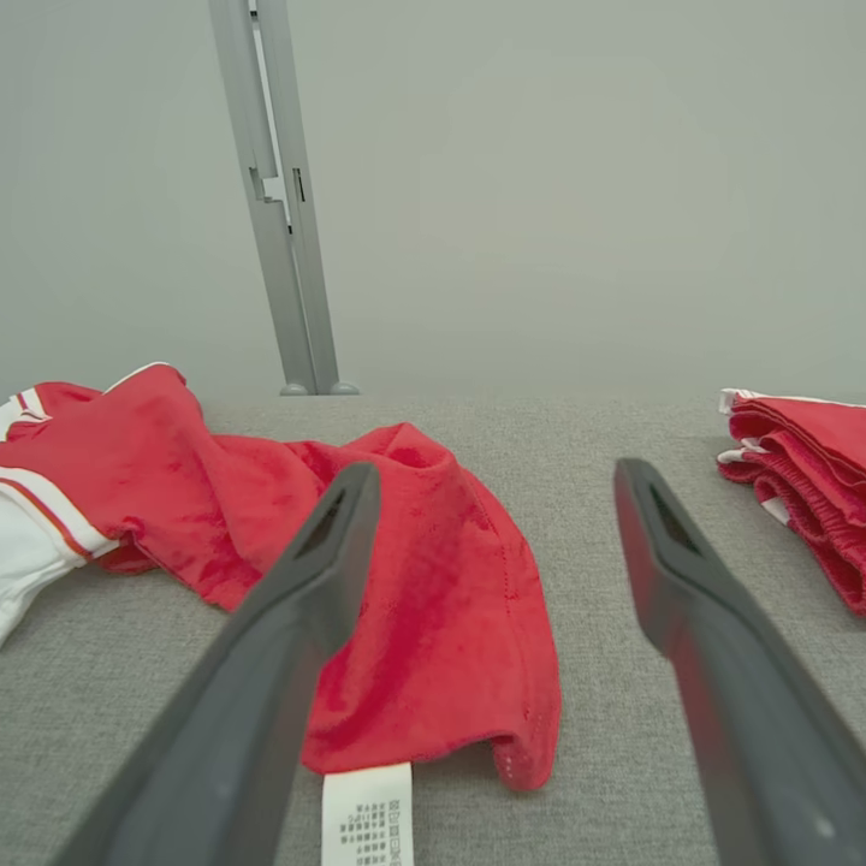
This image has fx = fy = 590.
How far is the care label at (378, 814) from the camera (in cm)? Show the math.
Physical span ≈ 2.5 cm
Opposite edges: (322, 814), (409, 814)
Span in the image = 409 - 322 = 87 px
Distance = focal length · physical span / span in the image = 590 · 2.5 / 87 = 17.0 cm
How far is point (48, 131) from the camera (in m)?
0.65
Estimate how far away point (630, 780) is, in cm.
19.5
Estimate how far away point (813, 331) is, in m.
0.73
